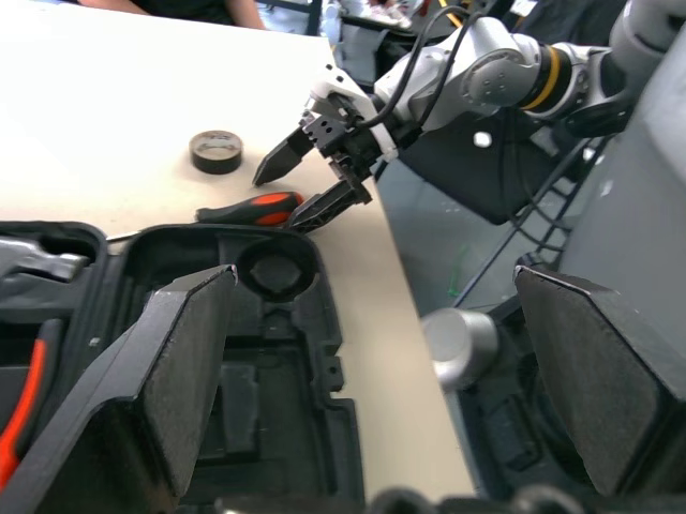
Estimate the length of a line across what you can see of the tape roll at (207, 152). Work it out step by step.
Real span ≈ 4.7 cm
Opposite edges: (190, 152), (241, 152)
Span in pixels = 241 − 190 = 51 px
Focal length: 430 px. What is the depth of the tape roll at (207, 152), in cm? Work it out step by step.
Distance = focal length × real span / span in pixels = 430 × 4.7 / 51 = 39.6 cm
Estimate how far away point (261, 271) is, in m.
0.310
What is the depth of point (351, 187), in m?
0.347
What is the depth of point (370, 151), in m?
0.355
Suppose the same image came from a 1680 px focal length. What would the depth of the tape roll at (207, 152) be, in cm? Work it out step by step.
Distance = focal length × real span / span in pixels = 1680 × 4.7 / 51 = 154.8 cm
